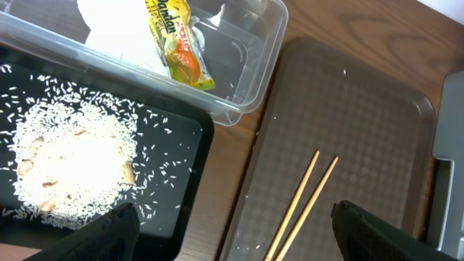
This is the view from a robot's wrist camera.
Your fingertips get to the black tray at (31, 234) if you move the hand 8.9in left, 5.8in down and 4.4in forward.
